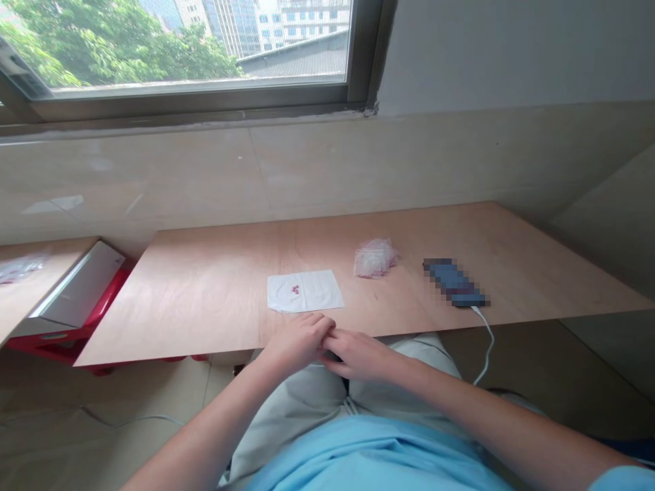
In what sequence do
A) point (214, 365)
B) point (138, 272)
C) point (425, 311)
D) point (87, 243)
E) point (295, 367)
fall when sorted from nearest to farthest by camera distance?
point (295, 367) → point (425, 311) → point (138, 272) → point (87, 243) → point (214, 365)

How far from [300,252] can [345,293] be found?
0.682 ft

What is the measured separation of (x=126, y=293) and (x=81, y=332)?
31.3 centimetres

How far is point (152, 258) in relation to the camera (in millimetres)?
613

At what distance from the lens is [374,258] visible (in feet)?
1.975

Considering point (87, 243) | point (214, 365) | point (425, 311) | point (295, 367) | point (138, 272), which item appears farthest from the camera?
point (214, 365)

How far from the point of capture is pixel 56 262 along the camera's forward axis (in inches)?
26.44

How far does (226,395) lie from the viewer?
283 millimetres

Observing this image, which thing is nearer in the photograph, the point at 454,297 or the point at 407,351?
the point at 407,351

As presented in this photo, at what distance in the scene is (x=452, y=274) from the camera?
57.9 cm

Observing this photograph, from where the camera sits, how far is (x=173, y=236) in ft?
2.263

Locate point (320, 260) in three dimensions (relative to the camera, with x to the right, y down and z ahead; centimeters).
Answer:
(-2.1, 5.7, 62.0)

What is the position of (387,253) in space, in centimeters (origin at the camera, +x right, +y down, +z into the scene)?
(15.7, 2.7, 60.9)

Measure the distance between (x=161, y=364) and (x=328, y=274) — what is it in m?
0.992

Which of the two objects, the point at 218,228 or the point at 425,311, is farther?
the point at 218,228

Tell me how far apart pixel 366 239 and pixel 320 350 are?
427 millimetres

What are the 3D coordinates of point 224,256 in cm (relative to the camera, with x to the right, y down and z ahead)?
(-30.6, 4.4, 62.8)

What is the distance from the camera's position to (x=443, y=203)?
0.796 meters

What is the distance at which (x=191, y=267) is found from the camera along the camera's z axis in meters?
0.590

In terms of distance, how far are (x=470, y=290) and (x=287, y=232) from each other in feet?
1.730

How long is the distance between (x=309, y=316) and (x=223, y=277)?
307 mm

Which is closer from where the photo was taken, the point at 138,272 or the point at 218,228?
the point at 138,272

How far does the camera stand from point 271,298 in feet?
1.711
